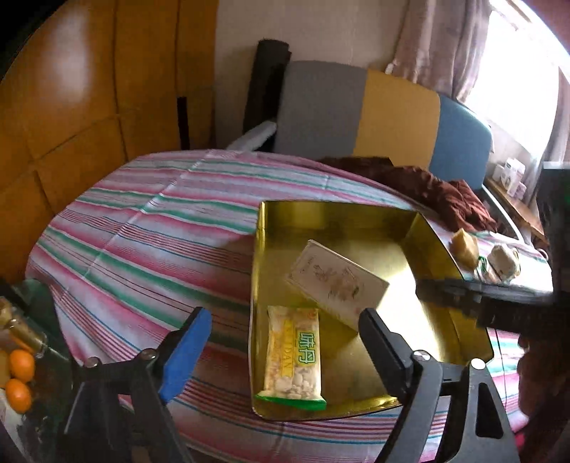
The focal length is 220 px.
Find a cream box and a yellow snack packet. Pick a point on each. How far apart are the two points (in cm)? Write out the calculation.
Cream box: pixel (337, 283), depth ≈ 20.6 cm
Yellow snack packet: pixel (294, 360), depth ≈ 18.1 cm
Offset in the image plane ≈ 8.0 cm
Depth offset = 20.6 - 18.1 = 2.5 cm
Distance = √(offset in the image plane² + depth offset²) = √(8.0² + 2.5²) = 8.4 cm
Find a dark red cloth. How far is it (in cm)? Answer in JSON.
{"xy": [438, 192], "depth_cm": 40.8}
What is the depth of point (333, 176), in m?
0.500
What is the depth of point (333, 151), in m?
0.923
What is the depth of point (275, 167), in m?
0.516
